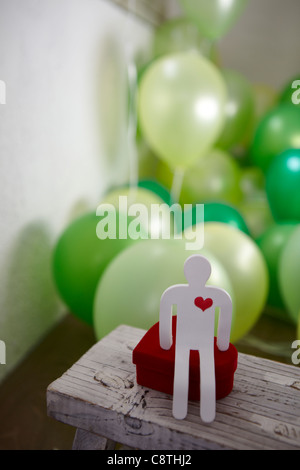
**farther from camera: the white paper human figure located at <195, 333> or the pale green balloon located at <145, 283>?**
the pale green balloon

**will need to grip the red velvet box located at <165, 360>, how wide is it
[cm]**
8.7 cm

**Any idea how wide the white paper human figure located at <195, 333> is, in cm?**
7.7 cm

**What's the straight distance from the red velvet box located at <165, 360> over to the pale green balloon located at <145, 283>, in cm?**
23.4 cm

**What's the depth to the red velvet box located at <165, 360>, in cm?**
70.8 cm

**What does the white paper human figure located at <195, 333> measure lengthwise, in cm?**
18.3 cm

